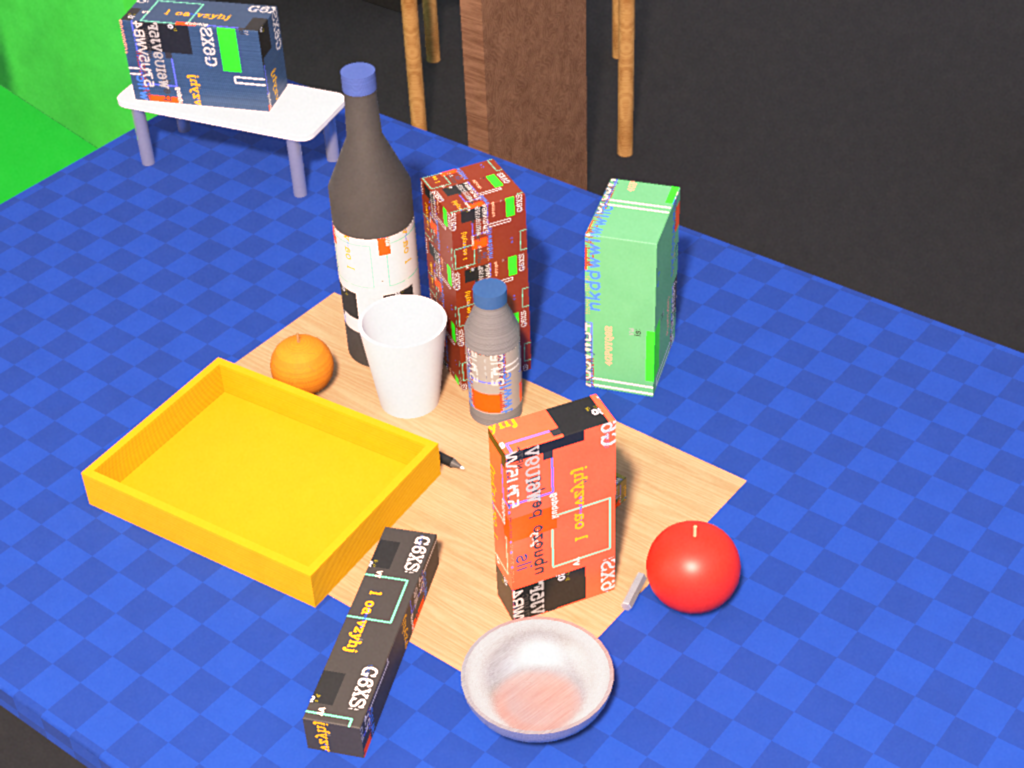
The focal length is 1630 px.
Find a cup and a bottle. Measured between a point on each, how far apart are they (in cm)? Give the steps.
Cup: pixel (408, 366), depth ≈ 146.6 cm
Bottle: pixel (493, 355), depth ≈ 144.9 cm
Offset across the image ≈ 7.7 cm
Depth offset = 146.6 - 144.9 = 1.7 cm
Straight-line distance = √(offset across the image² + depth offset²) = √(7.7² + 1.7²) = 7.9 cm
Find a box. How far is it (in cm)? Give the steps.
Position in the image: (554, 506)
Opposite edges: (493, 510), (614, 503)
Apparent size = √((614 - 493)² + (510 - 503)²) = 121 px
Physical size ≈ 9.6 cm
Depth = focal length · physical size / apparent size = 1630 · 9.6 / 121 = 129.3 cm
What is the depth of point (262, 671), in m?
1.283
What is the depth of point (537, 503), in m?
1.240
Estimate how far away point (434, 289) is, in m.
1.530
